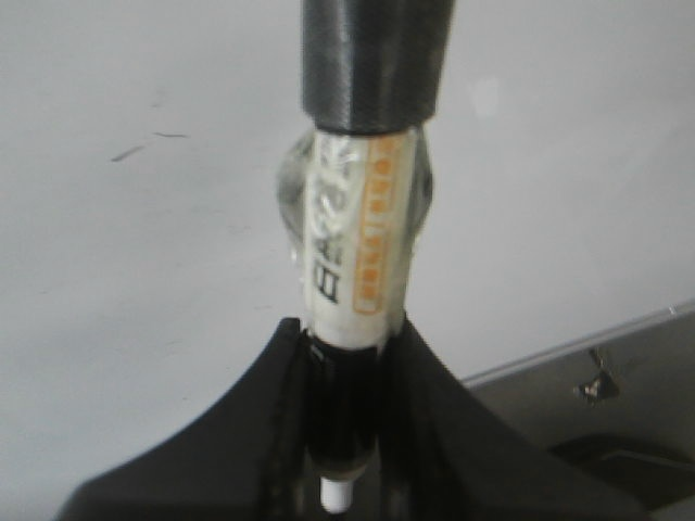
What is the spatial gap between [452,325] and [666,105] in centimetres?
16.1

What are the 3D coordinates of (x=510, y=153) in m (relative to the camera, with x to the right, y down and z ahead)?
(0.070, -0.037, 0.231)

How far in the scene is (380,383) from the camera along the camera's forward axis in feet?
0.337

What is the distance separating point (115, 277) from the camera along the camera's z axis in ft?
0.708

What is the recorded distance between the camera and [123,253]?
20.8cm

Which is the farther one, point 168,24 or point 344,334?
point 168,24

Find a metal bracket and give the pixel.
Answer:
(596, 380)

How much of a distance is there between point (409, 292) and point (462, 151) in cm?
9.3

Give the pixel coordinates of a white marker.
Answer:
(358, 244)

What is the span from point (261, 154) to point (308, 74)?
0.121 metres

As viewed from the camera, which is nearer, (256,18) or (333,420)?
(333,420)

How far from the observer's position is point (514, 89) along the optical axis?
206mm

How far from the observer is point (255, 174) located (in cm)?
19.9

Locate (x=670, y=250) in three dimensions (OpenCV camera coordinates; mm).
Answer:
(194, 7, 325)

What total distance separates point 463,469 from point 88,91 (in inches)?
5.85

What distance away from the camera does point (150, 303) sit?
9.17 inches

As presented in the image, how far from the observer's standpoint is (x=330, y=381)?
9.9cm

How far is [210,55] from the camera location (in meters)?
0.161

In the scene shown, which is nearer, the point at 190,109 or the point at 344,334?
the point at 344,334
